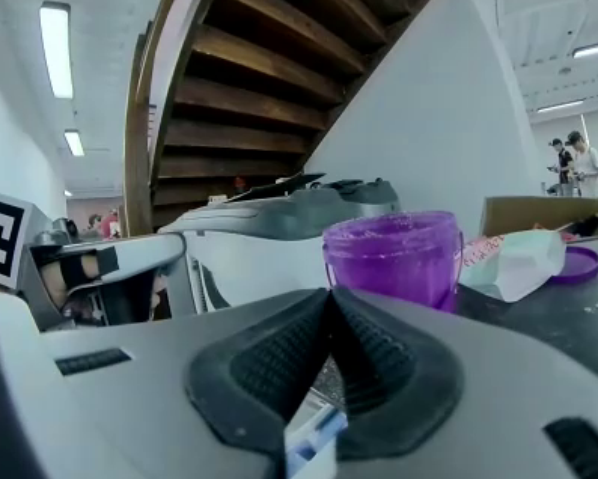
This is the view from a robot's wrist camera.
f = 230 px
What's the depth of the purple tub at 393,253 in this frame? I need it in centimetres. Roughly 20.0 centimetres.
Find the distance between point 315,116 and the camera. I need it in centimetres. 161.5 centimetres from the camera.
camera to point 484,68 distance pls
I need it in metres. Its depth is about 0.836 metres.
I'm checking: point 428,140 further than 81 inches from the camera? No
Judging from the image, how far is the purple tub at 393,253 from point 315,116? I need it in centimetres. Best guess: 172.1 centimetres.
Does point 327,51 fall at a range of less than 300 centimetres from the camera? Yes
